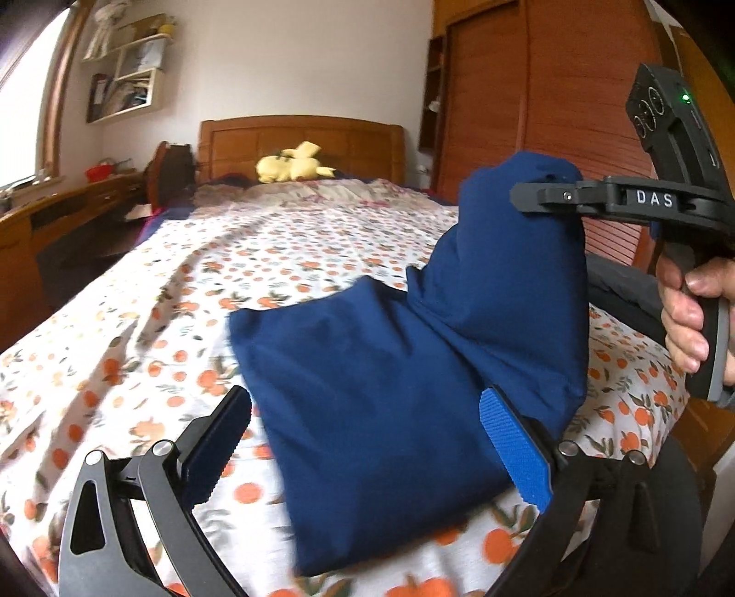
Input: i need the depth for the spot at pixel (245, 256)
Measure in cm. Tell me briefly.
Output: 59.2 cm from the camera.
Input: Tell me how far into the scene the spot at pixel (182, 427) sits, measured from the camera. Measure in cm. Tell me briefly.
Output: Its depth is about 19.4 cm.
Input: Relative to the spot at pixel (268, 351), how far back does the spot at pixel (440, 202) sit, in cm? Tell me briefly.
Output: Approximately 121.3 cm.
